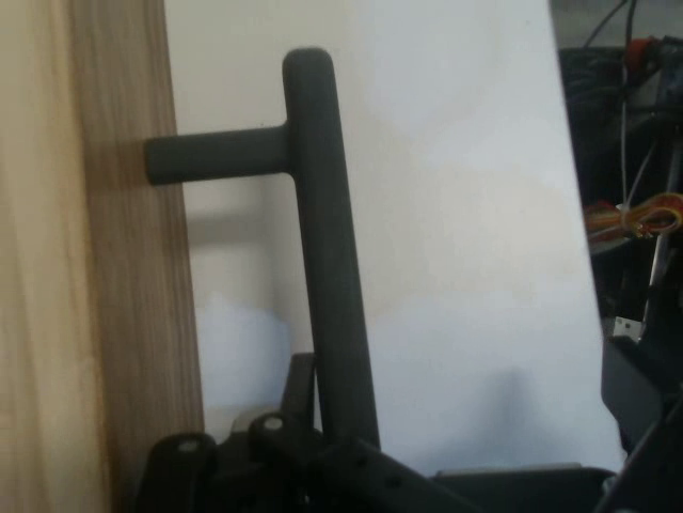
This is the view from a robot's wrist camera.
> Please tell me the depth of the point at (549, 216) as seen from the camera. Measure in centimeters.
The depth is 25.9 centimeters.
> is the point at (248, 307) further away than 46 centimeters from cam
no
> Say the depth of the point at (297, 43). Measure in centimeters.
Close to 26.4 centimeters.
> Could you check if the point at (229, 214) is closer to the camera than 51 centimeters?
yes
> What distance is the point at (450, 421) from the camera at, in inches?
It's 9.7 inches away.
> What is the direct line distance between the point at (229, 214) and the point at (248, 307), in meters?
Roughly 0.037 meters.
